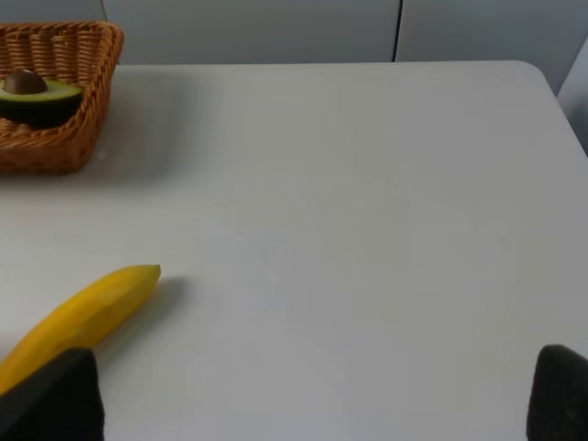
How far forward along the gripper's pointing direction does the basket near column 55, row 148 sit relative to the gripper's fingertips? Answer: 36.2 centimeters
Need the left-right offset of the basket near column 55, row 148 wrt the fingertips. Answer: 20.2 centimeters to the left
